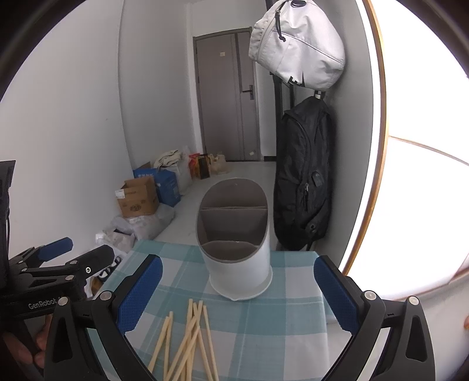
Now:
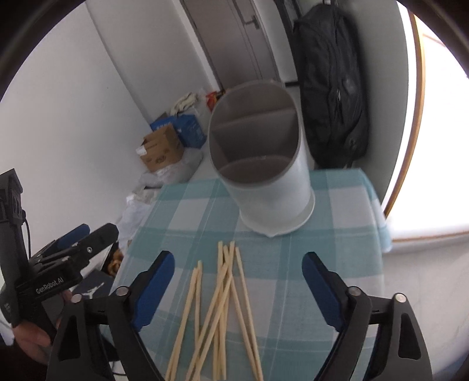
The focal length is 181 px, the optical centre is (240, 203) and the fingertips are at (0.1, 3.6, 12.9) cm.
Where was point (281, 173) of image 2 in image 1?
[248, 256]
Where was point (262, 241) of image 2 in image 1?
[226, 304]
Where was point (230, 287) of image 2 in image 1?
[198, 336]
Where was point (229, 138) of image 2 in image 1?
[213, 220]
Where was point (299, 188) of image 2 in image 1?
[261, 266]
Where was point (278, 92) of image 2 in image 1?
[256, 189]
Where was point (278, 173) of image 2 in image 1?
[247, 256]
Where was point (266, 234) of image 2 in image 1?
[230, 298]
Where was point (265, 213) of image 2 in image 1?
[231, 282]
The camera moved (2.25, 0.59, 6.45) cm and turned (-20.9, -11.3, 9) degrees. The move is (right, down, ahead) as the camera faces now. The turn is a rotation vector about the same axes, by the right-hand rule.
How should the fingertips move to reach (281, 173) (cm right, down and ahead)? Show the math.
Match in image 1: (248, 256)
Lens distortion: too large to triangulate
Depth ≈ 16.9 cm
Right of the camera = (x - centre x) × depth / focal length = (281 - 240) × 16.9 / 181 = 3.8 cm
Down from the camera = (y - centre y) × depth / focal length = (173 - 203) × 16.9 / 181 = -2.8 cm
From the fingertips = (right, down, depth) - fingertips = (3.8, -2.8, 16.9) - (0.1, 3.6, 12.9) = (3.7, -6.4, 4.0) cm
Is that point where the fingertips would close? no
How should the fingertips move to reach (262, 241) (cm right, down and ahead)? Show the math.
Match in image 1: (226, 304)
Lens distortion: too large to triangulate
Depth ≈ 25.3 cm
Right of the camera = (x - centre x) × depth / focal length = (262 - 240) × 25.3 / 181 = 3.1 cm
Down from the camera = (y - centre y) × depth / focal length = (241 - 203) × 25.3 / 181 = 5.3 cm
From the fingertips = (right, down, depth) - fingertips = (3.1, 5.3, 25.3) - (0.1, 3.6, 12.9) = (3.0, 1.7, 12.4) cm
Is that point where the fingertips would close? no
